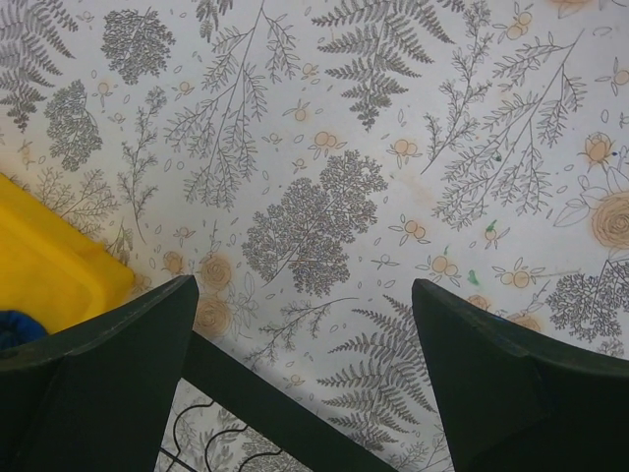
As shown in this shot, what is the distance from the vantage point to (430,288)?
130 millimetres

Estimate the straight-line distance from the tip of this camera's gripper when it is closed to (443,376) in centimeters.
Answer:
5.9

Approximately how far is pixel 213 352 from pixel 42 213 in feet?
0.627

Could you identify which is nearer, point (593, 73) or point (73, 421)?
point (73, 421)

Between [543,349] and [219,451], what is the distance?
0.358 meters

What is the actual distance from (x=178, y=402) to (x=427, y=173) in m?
0.300

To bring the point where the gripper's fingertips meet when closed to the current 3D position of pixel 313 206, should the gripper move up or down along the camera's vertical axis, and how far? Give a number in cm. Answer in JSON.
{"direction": "up", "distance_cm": 4.4}

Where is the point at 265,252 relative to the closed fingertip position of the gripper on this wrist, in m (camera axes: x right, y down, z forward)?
(-0.032, -0.008, 0.169)

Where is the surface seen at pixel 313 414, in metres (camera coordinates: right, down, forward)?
(0.005, 0.140, 0.307)

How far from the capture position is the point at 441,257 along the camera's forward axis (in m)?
0.296

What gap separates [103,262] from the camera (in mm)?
321

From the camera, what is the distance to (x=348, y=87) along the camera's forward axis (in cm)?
28.5

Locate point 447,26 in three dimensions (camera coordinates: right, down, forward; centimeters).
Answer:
(9.9, -14.9, 26.7)

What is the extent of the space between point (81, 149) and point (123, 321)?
293 mm

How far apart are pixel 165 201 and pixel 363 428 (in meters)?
0.258

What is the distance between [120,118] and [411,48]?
23.7 cm

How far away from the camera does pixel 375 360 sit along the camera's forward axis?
31.9 cm

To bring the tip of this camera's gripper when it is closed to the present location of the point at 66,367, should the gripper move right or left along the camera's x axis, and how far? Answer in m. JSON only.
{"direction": "left", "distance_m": 0.043}

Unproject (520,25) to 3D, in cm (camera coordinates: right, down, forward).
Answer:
(14.6, -14.6, 26.0)

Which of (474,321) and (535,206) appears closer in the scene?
(474,321)

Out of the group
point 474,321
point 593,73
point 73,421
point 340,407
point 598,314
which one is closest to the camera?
point 73,421

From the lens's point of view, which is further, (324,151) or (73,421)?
(324,151)

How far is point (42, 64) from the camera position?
32.1cm

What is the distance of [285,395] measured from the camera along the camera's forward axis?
30.9 cm

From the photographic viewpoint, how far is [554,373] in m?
0.065

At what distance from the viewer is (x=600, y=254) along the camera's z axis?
27.7cm

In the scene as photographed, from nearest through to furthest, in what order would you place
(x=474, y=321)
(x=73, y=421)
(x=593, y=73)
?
(x=73, y=421) < (x=474, y=321) < (x=593, y=73)
